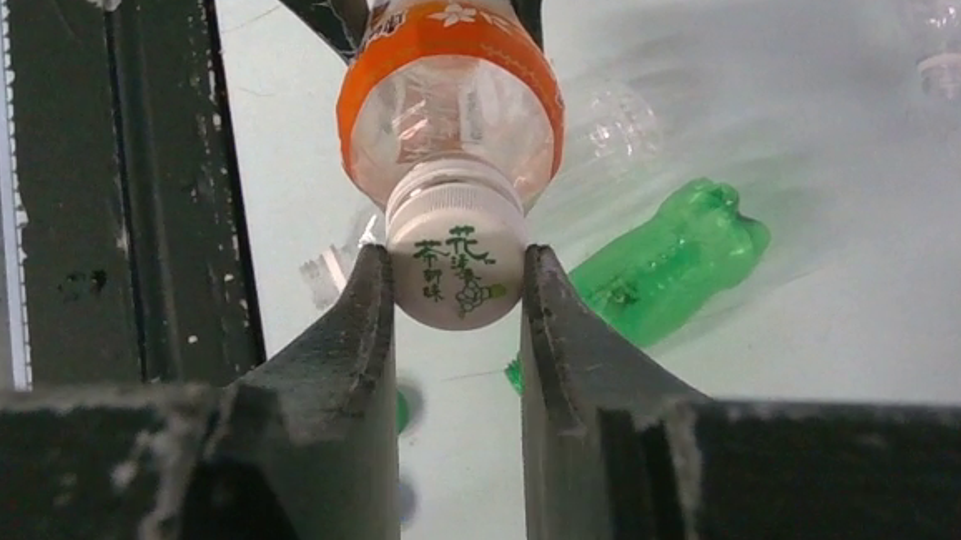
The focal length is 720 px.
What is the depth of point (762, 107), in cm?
45.9
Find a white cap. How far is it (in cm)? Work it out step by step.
Position in the image: (454, 216)
Opposite edges: (457, 158), (457, 329)
Apparent span = 329 − 158 = 171 px
True span ≈ 3.5 cm
Distance from the camera = focal length × true span / apparent span = 720 × 3.5 / 171 = 14.7 cm
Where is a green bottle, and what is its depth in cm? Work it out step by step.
Position in the image: (689, 253)
Opposite edges: (644, 223), (704, 302)
Apparent span = √((704 − 644)² + (302 − 223)²) = 99 px
True span ≈ 5.3 cm
Distance from the camera = focal length × true span / apparent span = 720 × 5.3 / 99 = 38.5 cm
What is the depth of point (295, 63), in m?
0.45
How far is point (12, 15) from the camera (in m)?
0.44
